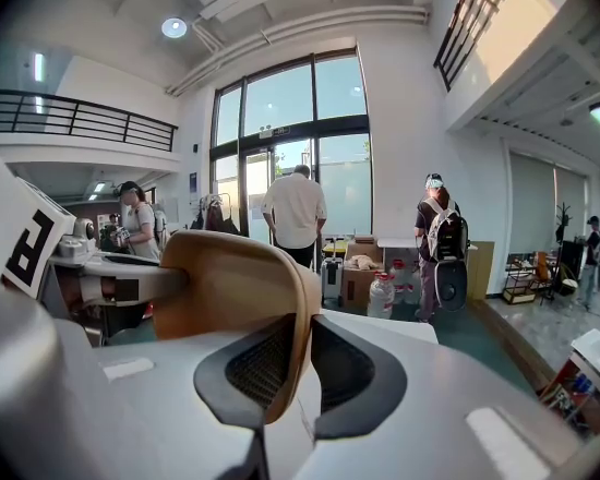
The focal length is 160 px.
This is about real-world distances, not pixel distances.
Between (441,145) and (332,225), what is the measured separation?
2.05m

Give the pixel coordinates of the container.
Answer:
(224, 283)

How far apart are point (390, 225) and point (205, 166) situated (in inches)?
150.25

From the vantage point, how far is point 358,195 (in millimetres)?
2446

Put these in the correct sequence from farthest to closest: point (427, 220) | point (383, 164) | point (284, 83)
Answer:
1. point (284, 83)
2. point (383, 164)
3. point (427, 220)

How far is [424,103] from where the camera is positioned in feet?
5.11

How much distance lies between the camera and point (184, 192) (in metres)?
3.40

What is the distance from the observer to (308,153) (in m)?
2.61

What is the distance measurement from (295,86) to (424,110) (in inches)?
91.12

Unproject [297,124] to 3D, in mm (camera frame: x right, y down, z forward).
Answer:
(-67, -2008, 2520)

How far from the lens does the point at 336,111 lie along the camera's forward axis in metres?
2.29

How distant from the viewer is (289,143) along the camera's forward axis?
2694mm

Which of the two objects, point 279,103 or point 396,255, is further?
point 279,103

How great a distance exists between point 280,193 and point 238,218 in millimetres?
2049

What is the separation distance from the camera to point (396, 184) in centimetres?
198.1

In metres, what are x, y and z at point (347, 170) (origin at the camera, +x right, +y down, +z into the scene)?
(0.752, -1.109, 2.441)

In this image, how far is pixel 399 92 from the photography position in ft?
5.44

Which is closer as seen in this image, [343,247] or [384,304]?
[384,304]
